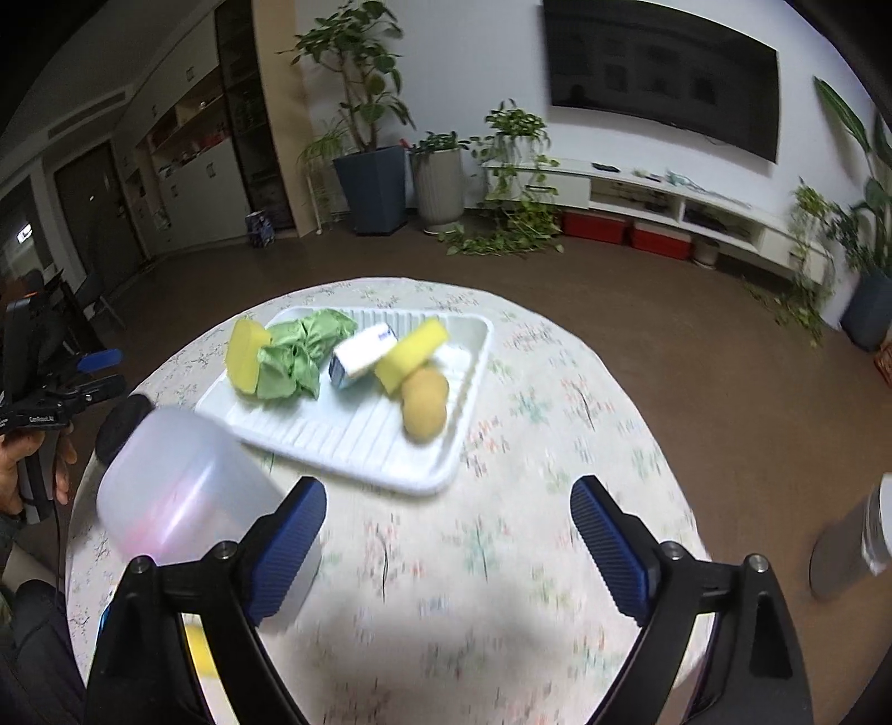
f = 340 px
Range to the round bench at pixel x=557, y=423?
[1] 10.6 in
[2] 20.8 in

[1] 10.6 in

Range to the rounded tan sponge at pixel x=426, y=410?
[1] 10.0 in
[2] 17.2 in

[1] 10.0 in

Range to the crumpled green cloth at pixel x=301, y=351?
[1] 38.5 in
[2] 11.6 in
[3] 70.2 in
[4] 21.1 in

[2] 11.6 in

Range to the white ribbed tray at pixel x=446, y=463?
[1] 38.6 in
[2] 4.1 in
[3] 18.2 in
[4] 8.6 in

[4] 8.6 in

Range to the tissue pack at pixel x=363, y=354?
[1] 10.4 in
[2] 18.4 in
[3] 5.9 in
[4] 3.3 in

[1] 10.4 in

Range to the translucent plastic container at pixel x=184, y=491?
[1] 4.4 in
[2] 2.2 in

[1] 4.4 in

